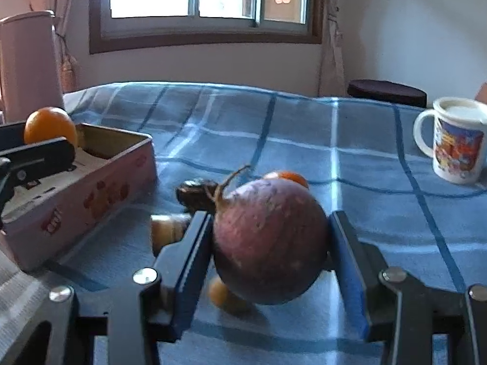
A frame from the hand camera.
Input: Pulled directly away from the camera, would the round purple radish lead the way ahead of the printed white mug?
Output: No.
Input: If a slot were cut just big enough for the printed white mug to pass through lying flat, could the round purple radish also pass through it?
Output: Yes.
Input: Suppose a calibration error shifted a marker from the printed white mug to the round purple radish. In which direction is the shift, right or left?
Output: Left.
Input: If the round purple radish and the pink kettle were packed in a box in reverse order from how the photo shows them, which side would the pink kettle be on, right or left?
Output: Right.
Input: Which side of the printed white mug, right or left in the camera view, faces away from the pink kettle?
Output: Right.
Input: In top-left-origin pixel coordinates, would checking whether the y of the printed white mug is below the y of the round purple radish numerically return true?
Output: Yes.
